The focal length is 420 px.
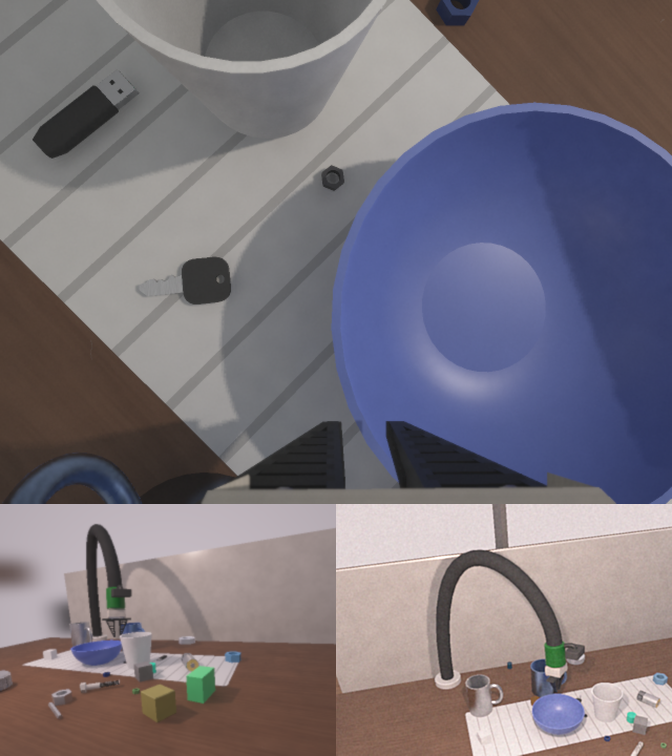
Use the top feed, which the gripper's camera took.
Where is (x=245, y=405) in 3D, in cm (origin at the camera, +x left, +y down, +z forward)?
(4.0, 6.8, 18.6)

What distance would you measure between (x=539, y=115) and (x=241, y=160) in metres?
0.124

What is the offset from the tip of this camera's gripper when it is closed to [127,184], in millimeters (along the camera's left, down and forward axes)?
(101, -82, 63)

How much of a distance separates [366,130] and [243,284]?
92 mm

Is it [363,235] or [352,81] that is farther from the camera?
[352,81]

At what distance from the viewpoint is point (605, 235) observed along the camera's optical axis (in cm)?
18.5

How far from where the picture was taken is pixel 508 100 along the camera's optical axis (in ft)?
0.679

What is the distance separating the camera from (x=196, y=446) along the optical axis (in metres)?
0.184

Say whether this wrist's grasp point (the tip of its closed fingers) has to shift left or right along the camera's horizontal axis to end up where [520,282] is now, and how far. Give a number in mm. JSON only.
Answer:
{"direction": "right", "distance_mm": 78}

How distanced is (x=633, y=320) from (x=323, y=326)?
0.135m

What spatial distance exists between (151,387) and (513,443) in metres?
0.157

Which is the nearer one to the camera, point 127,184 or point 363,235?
point 363,235

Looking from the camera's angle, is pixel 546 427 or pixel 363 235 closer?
pixel 363 235

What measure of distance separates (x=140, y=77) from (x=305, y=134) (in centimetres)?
7.8

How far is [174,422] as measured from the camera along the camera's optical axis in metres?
0.184

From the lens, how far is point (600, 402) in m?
0.180

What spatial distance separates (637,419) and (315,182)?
167 mm

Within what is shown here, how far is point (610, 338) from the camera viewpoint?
0.187 m

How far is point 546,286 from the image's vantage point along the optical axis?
0.198 metres

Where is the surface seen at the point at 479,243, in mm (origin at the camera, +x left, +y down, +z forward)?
(-67, -4, 197)

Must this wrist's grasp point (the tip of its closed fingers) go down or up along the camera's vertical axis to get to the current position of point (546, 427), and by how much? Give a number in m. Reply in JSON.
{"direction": "down", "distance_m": 0.023}

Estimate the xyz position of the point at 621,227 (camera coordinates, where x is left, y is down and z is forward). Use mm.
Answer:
(-122, -11, 181)

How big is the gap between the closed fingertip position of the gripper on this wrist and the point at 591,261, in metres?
0.136

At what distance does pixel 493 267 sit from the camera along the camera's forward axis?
0.644ft

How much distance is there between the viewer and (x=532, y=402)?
0.189 m
